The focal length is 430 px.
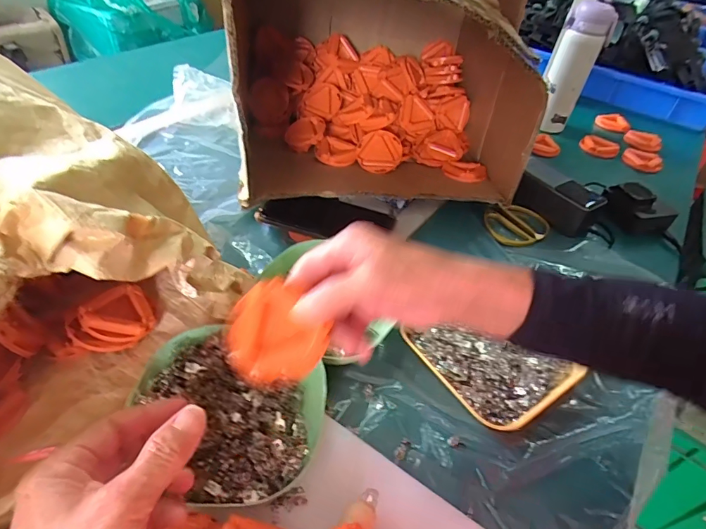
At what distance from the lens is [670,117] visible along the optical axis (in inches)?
38.61

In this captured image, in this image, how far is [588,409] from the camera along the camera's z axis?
1.310 feet

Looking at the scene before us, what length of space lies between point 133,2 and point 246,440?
2.21 metres

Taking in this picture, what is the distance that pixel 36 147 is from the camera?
1.024 ft

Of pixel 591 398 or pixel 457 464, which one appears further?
pixel 591 398

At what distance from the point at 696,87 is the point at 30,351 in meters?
1.34

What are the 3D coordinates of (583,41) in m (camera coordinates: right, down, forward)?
(0.423, -0.411, 0.791)

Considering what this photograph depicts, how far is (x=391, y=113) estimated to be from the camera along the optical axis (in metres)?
0.66

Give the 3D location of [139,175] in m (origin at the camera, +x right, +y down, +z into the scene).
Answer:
(-0.170, -0.071, 0.342)

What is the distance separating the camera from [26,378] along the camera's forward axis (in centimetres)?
37.6

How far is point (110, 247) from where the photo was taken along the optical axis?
236mm

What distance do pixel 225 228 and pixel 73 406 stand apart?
0.25 meters

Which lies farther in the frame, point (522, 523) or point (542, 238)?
point (542, 238)

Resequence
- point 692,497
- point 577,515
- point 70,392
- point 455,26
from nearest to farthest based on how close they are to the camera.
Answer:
point 577,515
point 70,392
point 455,26
point 692,497

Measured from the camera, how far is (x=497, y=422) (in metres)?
0.38

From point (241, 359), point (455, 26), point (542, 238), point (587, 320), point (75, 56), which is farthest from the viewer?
point (75, 56)

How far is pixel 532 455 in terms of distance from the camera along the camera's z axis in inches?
14.15

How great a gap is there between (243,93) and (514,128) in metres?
0.42

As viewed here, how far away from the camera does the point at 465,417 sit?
1.228 ft

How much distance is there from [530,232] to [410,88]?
1.051ft

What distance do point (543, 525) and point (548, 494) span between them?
0.084 feet

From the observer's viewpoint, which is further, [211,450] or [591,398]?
[591,398]

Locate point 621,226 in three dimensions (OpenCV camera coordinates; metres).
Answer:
(0.392, -0.055, 0.628)
